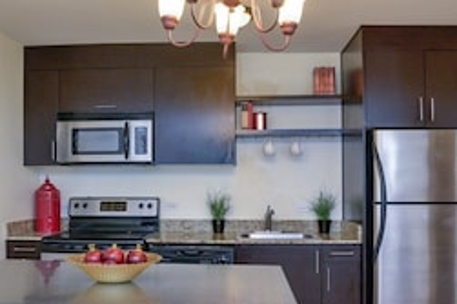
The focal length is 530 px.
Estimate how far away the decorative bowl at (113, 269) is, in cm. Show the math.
Edges: (67, 261), (160, 259)
Real span ≈ 31.4 cm
Span in pixels = √((160 - 67)² + (261 - 259)²) = 93 px
Depth = focal length × real span / span in pixels = 530 × 31.4 / 93 = 178.9 cm
